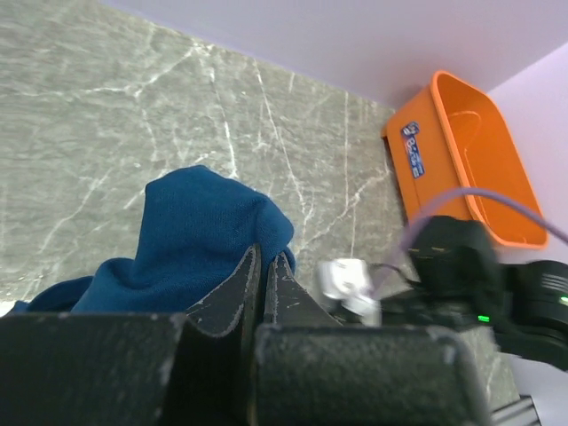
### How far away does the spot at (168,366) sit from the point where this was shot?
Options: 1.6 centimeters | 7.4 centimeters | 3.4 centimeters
3.4 centimeters

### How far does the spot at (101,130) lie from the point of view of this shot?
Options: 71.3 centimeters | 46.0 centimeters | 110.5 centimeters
46.0 centimeters

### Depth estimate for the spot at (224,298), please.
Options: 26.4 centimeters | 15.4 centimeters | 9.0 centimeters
9.0 centimeters

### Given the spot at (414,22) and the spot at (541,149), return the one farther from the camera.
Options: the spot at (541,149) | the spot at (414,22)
the spot at (541,149)

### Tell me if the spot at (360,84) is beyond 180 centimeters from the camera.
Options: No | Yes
No

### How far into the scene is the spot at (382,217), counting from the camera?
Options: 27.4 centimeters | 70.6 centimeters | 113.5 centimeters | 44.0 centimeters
70.6 centimeters

